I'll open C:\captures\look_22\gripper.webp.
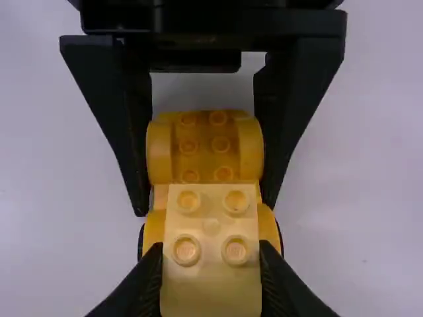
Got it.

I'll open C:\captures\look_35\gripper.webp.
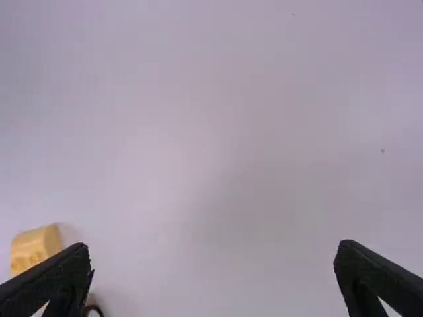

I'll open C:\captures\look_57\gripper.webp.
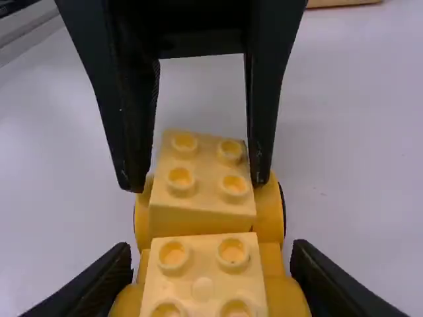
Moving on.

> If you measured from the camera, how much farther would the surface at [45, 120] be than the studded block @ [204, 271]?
~144 mm.
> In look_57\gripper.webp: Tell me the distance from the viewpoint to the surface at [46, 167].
~171 mm.
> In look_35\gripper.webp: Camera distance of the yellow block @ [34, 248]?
~204 mm.
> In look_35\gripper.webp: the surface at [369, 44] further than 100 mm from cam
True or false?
True.
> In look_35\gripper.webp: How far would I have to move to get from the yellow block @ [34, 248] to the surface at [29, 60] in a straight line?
~167 mm.
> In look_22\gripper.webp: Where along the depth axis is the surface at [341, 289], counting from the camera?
~125 mm.
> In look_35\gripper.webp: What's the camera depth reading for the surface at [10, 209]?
~227 mm.
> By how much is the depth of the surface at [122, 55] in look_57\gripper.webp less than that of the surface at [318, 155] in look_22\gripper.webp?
72 mm.
